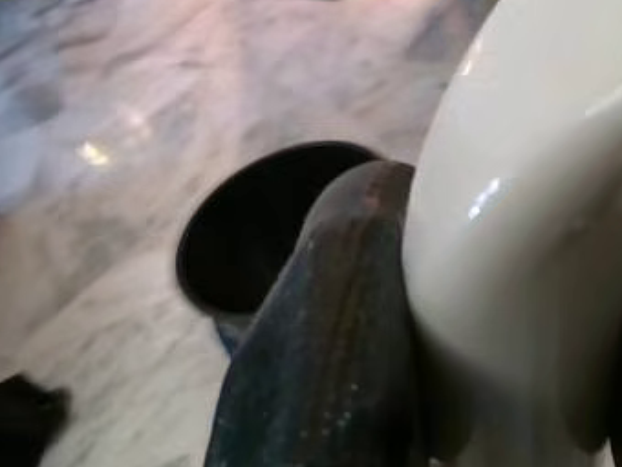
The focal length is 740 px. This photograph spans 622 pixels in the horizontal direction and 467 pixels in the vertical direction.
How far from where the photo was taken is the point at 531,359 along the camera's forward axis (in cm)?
6.2

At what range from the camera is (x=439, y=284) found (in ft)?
0.203

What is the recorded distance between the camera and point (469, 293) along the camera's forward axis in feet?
0.198

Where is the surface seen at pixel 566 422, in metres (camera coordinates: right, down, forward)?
(0.024, 0.018, 0.068)

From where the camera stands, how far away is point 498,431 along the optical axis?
0.225 ft

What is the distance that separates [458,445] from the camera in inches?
2.84

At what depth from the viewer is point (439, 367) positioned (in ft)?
0.216

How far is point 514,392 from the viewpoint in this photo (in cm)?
6.4

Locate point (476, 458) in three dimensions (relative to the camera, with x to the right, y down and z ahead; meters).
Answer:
(0.016, 0.022, 0.072)

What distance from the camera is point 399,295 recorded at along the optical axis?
67mm

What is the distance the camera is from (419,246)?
64 mm
